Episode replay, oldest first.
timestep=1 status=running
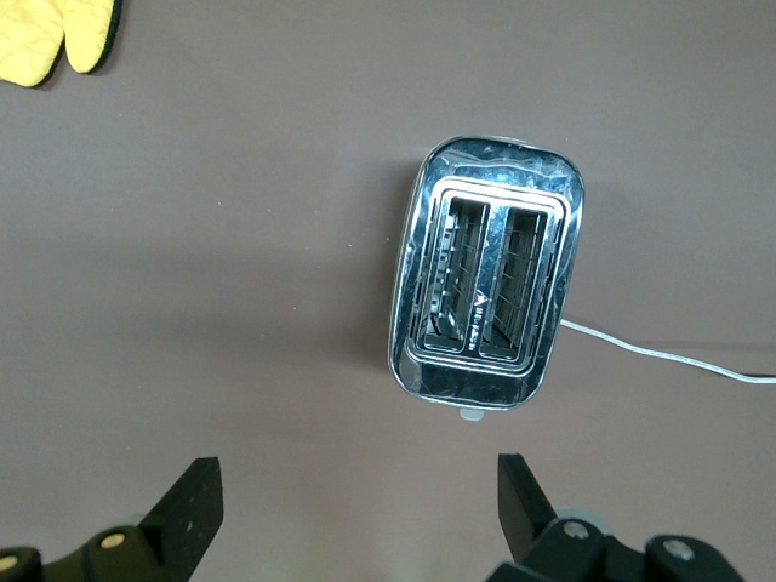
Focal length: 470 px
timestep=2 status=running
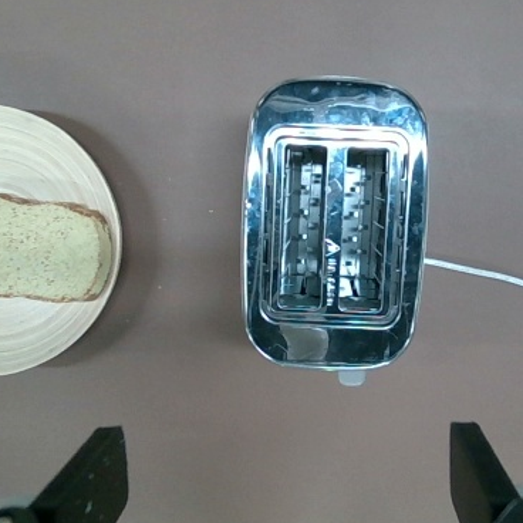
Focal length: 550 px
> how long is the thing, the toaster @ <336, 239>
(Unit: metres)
0.247 m
